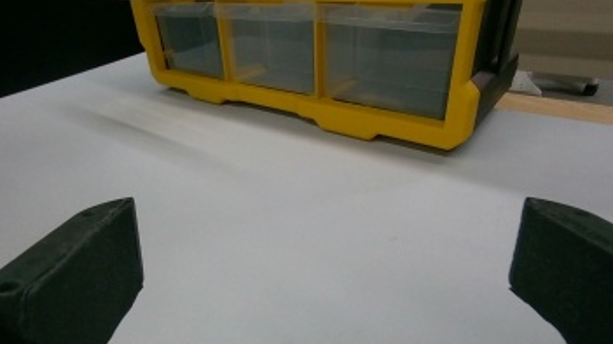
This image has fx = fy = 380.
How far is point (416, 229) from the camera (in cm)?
23.2
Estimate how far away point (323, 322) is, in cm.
18.4
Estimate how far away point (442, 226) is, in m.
0.232
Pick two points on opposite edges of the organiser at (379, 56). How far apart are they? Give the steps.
True size ≈ 41.1 cm
Edges: (149, 61), (516, 61)
Size in the image = 516 − 149 = 367 px
